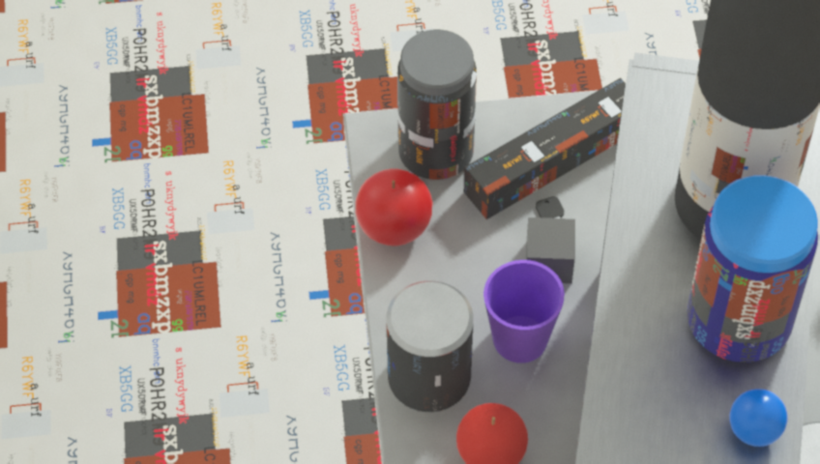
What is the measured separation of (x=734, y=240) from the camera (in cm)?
140.4

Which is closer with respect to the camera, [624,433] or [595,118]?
[624,433]

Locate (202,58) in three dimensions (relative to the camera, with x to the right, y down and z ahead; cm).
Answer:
(-30.8, -25.8, 312.8)

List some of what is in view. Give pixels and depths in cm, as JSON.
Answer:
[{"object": "block", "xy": [552, 245], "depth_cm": 189.4}, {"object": "jar", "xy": [436, 103], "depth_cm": 187.4}]

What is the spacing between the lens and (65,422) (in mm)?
2804

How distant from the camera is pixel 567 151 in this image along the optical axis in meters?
1.954

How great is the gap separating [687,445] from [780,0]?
0.327m

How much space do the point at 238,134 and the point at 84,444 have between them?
53.1 centimetres

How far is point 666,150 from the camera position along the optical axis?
1609mm

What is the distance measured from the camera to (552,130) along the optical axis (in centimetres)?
196.1

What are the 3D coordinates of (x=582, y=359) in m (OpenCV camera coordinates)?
(0.154, 0.114, 1.880)

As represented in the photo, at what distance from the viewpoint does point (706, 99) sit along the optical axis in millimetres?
1442

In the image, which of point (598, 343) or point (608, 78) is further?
point (608, 78)

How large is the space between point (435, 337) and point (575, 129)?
0.983ft

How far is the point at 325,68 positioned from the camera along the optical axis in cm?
311.7

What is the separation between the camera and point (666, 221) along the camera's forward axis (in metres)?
1.575

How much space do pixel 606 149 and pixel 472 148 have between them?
13.1 cm

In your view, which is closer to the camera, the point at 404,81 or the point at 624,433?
the point at 624,433
